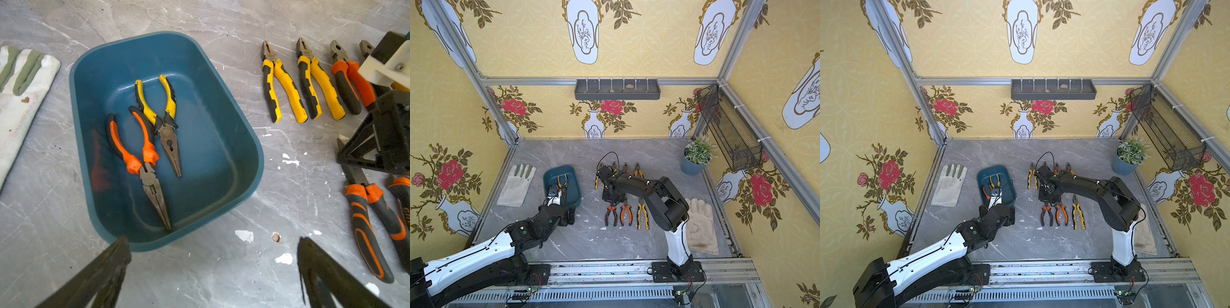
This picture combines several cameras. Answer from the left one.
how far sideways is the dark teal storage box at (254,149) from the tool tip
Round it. Best guess: 5 centimeters right.
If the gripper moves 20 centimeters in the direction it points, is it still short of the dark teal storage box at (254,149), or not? no
